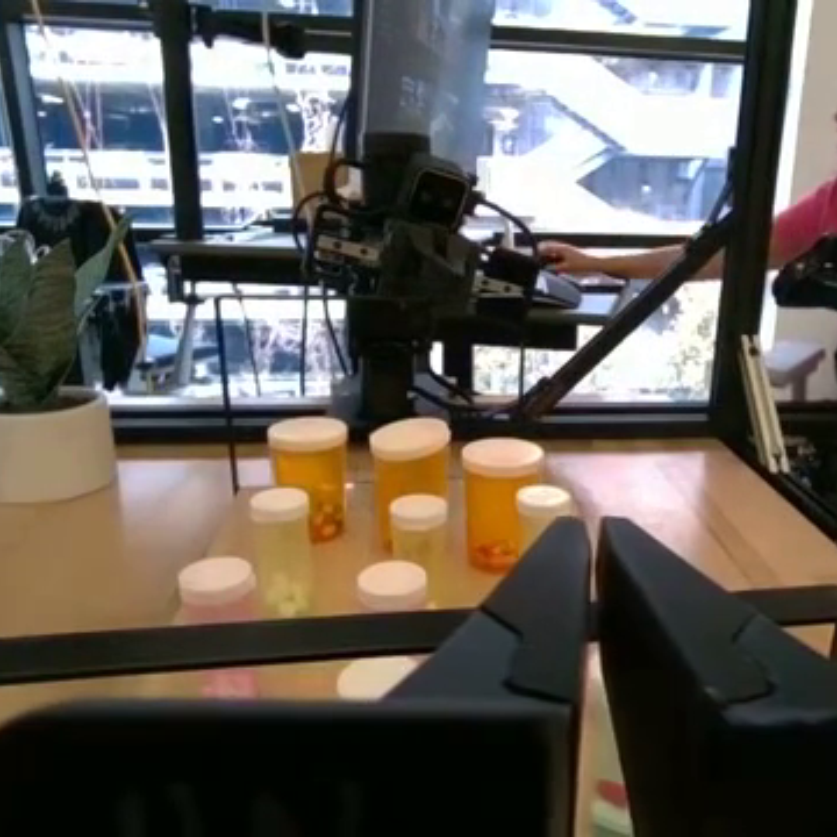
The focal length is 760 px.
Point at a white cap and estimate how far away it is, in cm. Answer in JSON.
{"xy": [391, 582], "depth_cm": 28.2}
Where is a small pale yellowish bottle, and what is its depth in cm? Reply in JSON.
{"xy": [282, 503], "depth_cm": 35.7}
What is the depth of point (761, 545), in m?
0.554
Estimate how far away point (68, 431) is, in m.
0.601
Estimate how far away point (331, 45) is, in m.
1.187
